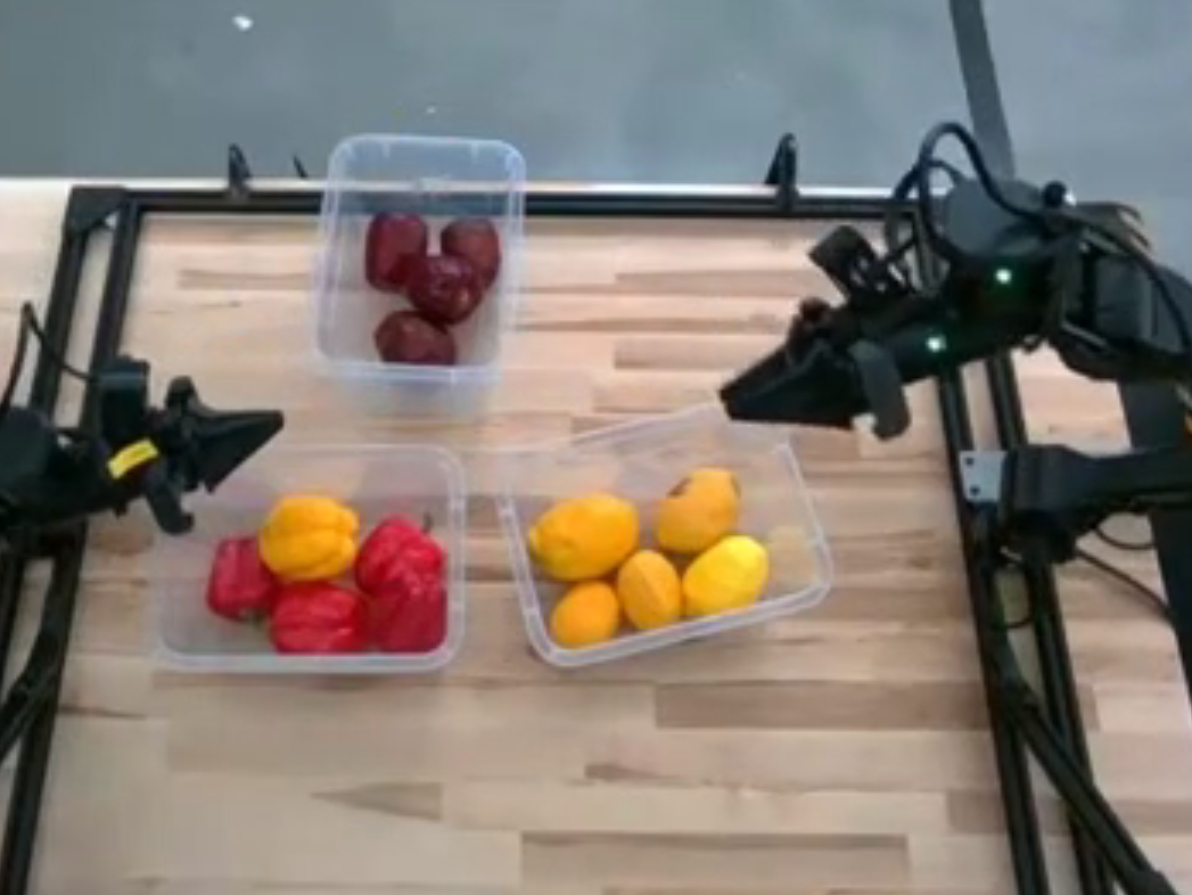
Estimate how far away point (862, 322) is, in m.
0.683
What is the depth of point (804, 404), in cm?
69.3
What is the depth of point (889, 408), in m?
0.630
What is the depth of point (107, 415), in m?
0.826
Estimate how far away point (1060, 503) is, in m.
0.882
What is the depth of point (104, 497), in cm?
84.8
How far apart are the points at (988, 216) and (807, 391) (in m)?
0.148
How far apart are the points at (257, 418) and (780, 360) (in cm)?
41.0
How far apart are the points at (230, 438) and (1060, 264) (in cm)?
59.7
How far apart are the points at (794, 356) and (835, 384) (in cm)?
8.1
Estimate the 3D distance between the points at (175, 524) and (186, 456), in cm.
6.4
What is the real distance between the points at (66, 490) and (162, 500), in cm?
10.8
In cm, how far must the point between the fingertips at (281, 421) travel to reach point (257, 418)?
1.9
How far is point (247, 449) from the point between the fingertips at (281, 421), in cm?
3.4
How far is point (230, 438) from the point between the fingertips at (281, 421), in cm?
4.3
